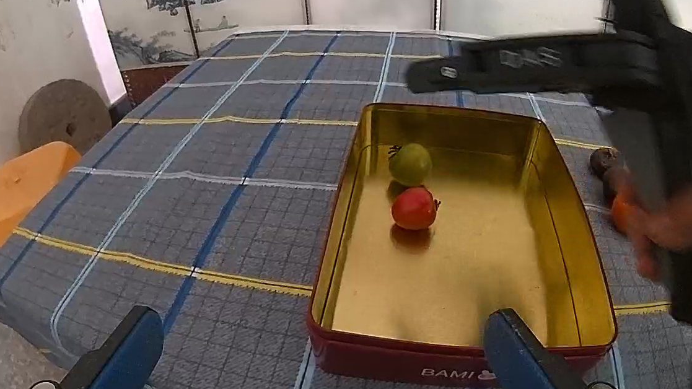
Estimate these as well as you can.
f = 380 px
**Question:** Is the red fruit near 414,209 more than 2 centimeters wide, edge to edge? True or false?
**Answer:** True

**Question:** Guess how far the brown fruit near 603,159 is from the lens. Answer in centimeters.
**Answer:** Approximately 30.7 centimeters.

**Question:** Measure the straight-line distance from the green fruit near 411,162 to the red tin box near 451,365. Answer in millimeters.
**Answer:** About 184 millimeters.

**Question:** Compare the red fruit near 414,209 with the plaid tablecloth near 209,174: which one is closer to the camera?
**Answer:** The red fruit is in front.

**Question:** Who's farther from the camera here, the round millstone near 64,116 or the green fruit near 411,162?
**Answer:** That would be the round millstone.

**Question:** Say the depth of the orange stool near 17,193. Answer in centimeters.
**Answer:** Roughly 65.2 centimeters.

